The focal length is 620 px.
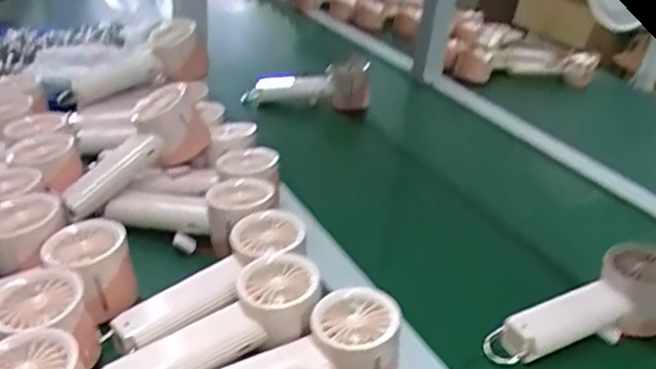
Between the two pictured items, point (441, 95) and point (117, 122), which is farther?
point (441, 95)

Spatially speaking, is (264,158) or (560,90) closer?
(264,158)

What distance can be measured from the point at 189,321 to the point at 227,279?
47 mm

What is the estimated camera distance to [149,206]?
607 millimetres

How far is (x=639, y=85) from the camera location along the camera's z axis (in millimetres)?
1619

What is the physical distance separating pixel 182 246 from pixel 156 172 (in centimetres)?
9.1

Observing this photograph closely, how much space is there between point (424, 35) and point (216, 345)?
818mm

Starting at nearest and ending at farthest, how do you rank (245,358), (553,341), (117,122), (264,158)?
1. (245,358)
2. (553,341)
3. (264,158)
4. (117,122)

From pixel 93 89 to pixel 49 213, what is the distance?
27.4 centimetres

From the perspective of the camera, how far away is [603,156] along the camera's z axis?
4.550 ft

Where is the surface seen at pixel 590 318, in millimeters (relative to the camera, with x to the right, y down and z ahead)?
(224, 114, 532)

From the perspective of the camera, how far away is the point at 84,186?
1.951 ft

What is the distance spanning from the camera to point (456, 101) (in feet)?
4.014

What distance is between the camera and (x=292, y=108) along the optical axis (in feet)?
3.195

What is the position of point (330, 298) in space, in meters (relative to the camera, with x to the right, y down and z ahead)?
(0.002, 0.085, 0.466)

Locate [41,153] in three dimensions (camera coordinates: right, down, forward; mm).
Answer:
(-267, -29, 581)

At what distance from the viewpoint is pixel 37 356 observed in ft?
1.262

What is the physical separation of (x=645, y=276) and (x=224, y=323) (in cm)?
37.4

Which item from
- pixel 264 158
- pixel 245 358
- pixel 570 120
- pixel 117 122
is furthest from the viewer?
pixel 570 120

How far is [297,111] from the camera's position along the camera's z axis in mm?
978

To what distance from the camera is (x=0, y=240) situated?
0.467m

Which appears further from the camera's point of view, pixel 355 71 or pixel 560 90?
pixel 560 90

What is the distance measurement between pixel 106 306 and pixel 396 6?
1.143 metres
